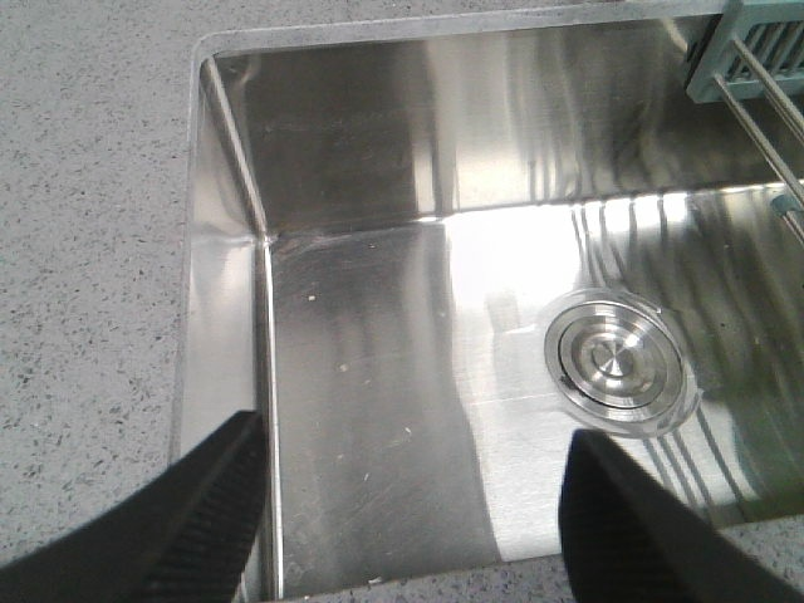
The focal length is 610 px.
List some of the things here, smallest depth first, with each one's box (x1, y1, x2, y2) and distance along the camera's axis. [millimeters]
metal sink drain strainer: [545, 293, 695, 436]; 505 mm
stainless steel sink: [177, 16, 804, 597]; 544 mm

